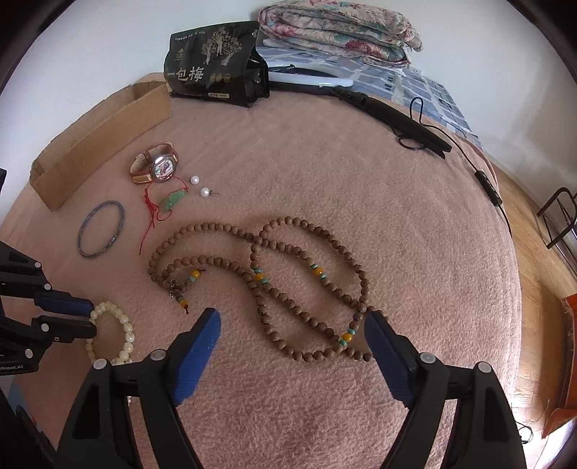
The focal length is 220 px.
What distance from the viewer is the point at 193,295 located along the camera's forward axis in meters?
0.146

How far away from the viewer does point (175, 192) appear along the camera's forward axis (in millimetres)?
189

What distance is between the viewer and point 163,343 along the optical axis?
126mm

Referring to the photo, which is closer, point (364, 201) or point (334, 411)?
point (334, 411)

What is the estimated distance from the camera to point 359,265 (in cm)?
15.8

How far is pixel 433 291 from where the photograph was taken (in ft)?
0.513

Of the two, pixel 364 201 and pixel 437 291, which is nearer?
pixel 437 291

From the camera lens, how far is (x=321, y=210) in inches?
7.44

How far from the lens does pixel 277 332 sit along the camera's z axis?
13.2 cm

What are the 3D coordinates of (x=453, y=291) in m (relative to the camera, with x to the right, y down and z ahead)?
(0.147, 0.037, 0.157)

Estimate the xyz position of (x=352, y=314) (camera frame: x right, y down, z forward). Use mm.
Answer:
(44, 44, 145)

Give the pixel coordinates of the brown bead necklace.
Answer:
(274, 274)

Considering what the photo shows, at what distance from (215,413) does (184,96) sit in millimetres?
498

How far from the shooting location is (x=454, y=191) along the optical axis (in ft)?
0.746

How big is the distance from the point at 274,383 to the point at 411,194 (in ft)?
0.732

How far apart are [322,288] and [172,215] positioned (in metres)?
0.143

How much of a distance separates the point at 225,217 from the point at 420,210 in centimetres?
19.2

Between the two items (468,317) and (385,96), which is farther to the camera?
(385,96)
